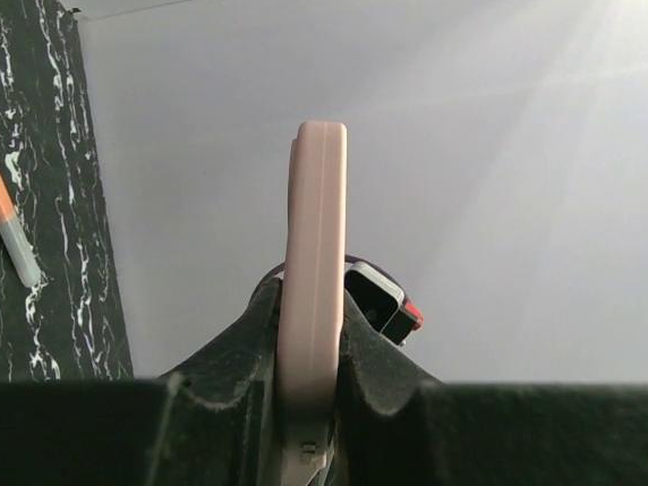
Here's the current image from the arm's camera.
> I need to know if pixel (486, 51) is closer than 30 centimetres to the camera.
No
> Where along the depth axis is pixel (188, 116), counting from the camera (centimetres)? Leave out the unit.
80.0
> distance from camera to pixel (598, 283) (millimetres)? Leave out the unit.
796
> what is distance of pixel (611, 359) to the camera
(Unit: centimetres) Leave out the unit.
79.5
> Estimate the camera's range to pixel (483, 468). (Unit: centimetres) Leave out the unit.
3.1
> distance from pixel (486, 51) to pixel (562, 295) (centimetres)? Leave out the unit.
42.0
